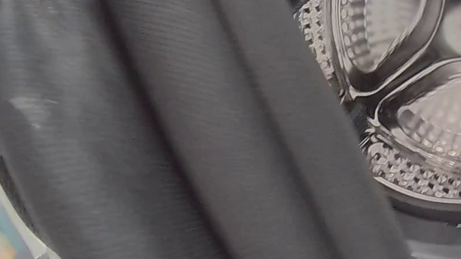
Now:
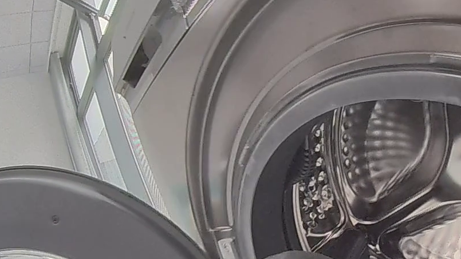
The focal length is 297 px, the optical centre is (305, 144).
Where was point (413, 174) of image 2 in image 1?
[411, 37]
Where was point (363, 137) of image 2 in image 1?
[363, 1]
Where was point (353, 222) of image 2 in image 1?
[352, 94]
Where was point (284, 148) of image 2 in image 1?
out of view
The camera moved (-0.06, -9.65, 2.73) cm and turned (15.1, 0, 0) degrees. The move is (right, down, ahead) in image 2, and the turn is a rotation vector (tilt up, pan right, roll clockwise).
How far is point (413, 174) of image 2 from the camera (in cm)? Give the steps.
Match in image 1: (411, 37)
Lens distortion: too large to triangulate
Depth by eye: about 45.3 cm
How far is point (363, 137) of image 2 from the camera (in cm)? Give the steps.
Match in image 1: (363, 1)
Lens distortion: too large to triangulate
Depth by eye: about 50.3 cm
